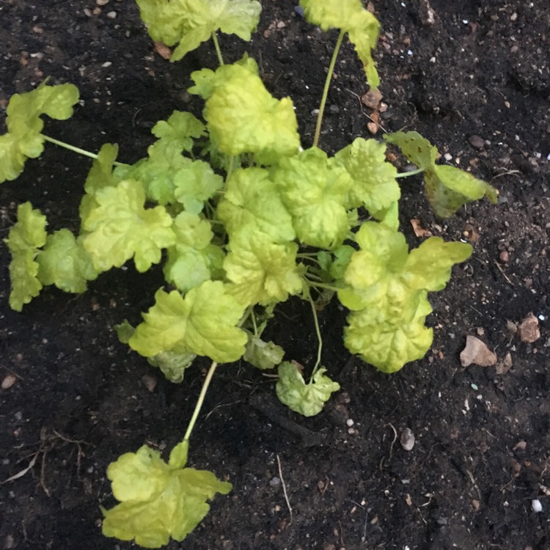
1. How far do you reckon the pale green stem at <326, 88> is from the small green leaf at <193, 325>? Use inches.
6.5 in
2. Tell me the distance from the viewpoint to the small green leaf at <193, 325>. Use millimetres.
449 mm
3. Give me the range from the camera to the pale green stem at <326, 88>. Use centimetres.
50.9 cm
